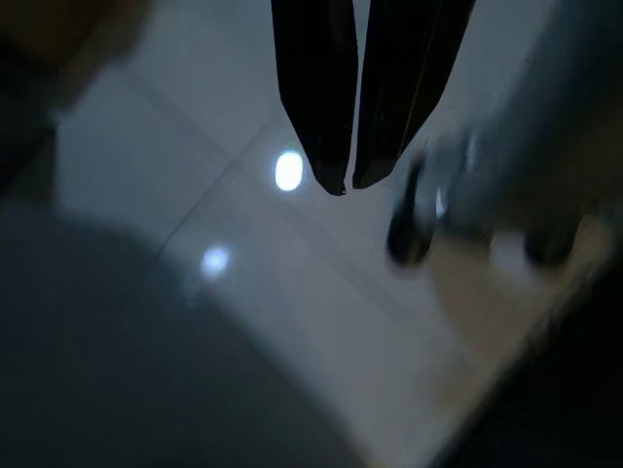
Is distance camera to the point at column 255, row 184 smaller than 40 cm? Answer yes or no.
no

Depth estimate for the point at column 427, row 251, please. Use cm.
64.1 cm

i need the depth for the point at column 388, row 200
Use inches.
25.9 in

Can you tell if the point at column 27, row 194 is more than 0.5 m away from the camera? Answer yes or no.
yes

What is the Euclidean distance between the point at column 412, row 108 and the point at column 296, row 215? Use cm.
61.1 cm

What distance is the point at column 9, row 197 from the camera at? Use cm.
86.3 cm

